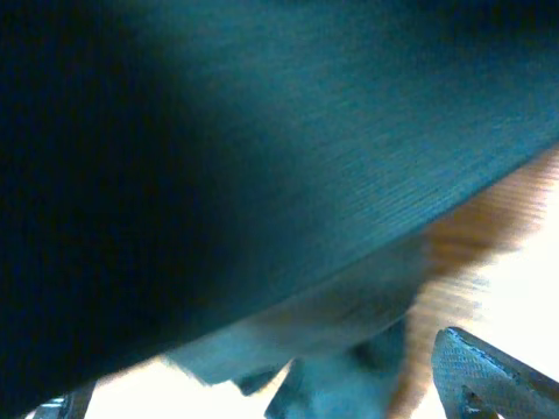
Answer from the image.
**Question:** Between point (507, 229) and point (96, 399), which is at greater depth? Use a full sentence.
**Answer:** Depth comparison of point (507, 229) and point (96, 399): the farther is point (96, 399).

**Question:** hey which is further back, point (546, 389) or point (230, 400)
Use a full sentence.
**Answer:** Of point (546, 389) and point (230, 400), the more distant from the viewpoint is point (230, 400).

**Question:** Tell me whether point (490, 392) is closer to the camera than point (554, 367).
**Answer:** yes

**Question:** Depth estimate for point (475, 396), please. Use a full sentence.
**Answer:** The distance between the camera and point (475, 396) comes out to 8.0 cm.

